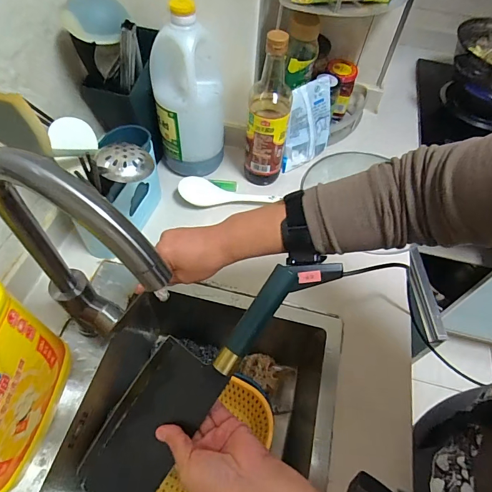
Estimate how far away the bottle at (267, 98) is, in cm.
62.9
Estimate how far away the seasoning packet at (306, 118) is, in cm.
71.5
